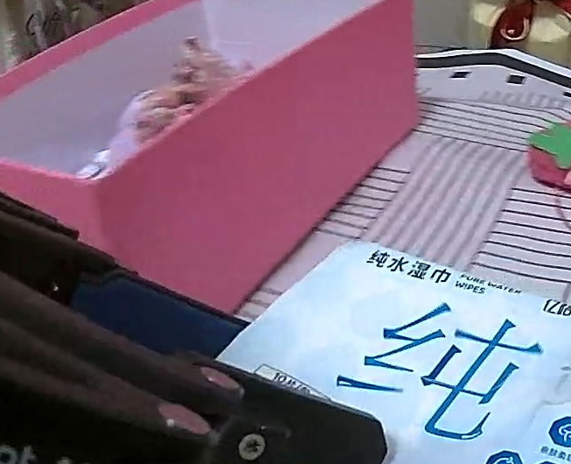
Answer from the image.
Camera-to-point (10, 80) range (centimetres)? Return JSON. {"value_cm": 41.8}
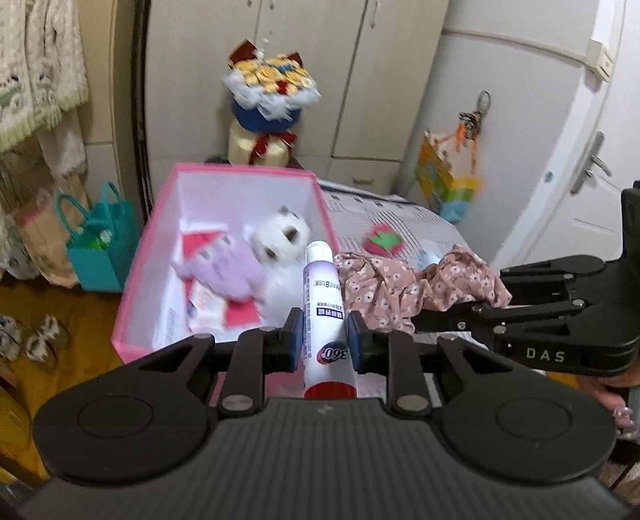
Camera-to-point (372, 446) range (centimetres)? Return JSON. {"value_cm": 4.6}
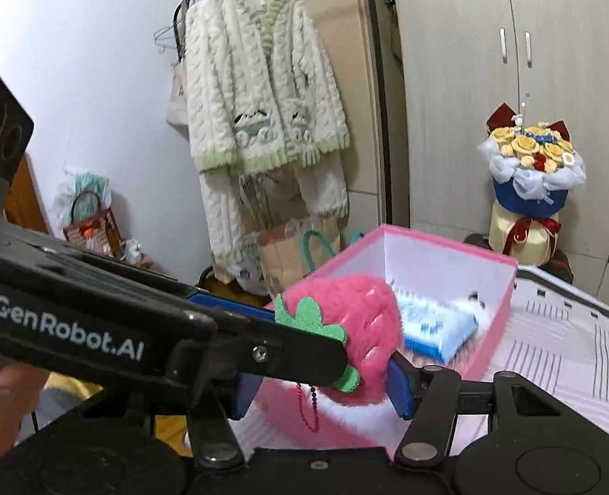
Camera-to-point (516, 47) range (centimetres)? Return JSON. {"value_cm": 69.0}
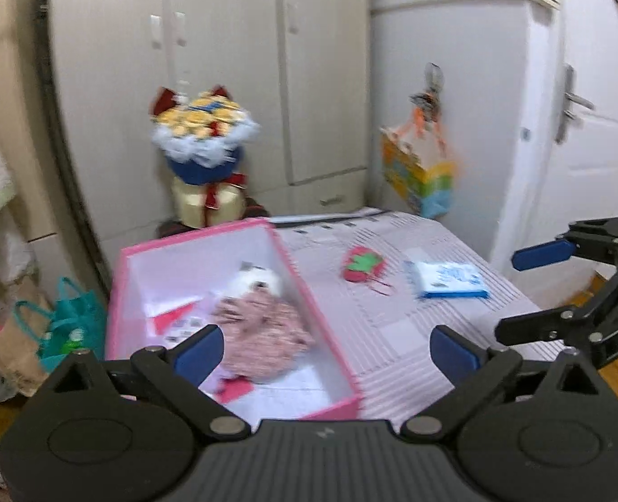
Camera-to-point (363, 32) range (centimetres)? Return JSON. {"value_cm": 102.7}
